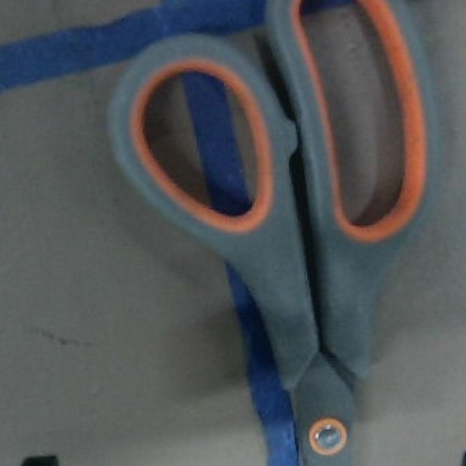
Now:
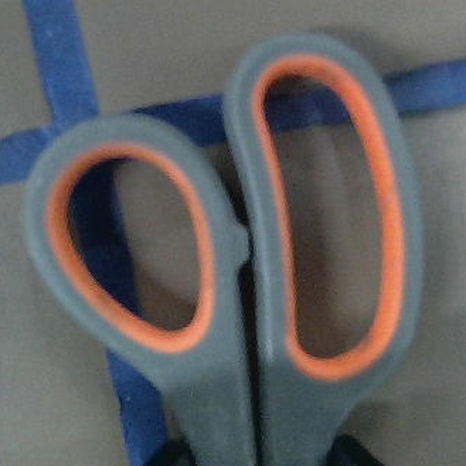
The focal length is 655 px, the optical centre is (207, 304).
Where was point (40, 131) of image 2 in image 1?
[151, 11]
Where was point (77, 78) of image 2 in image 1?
out of view
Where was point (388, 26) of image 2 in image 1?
out of view
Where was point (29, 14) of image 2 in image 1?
out of view
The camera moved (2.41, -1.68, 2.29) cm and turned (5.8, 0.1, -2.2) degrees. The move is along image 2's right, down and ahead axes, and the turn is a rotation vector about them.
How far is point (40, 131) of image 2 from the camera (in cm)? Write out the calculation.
Same point in image 1: (151, 11)
Lens distortion: small
Without the rotation = (151, 11) rotated by (-5.8, -0.1, 2.2) degrees = (162, 85)
Shift in x = 162 - 40 = 122 px
Pixels from centre = 162 - 207 = -45 px
Depth = (focal length * move right - pixels from centre * move ahead) / shift = (655 * 2.41 - (-45) * 2.29) / 122 = (1578.55 - (-103.05)) / 122 = 1681.6 / 122 = 13.8 cm
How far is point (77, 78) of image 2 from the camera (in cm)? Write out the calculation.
Same point in image 1: out of view, so can't triangulate
Depth by eye: about 13.5 cm
